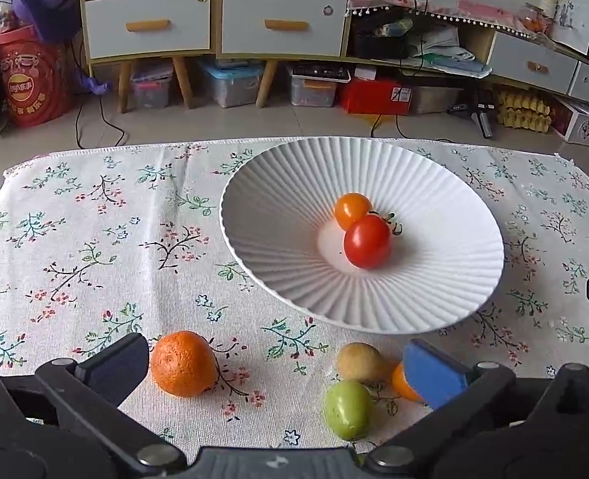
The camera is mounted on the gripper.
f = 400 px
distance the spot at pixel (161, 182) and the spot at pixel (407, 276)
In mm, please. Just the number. 227
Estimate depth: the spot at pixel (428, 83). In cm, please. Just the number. 123.3
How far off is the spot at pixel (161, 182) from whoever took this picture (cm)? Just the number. 34.7
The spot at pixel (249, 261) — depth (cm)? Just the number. 23.7
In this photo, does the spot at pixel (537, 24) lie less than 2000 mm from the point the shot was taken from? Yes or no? Yes.
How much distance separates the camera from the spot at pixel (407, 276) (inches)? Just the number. 10.9
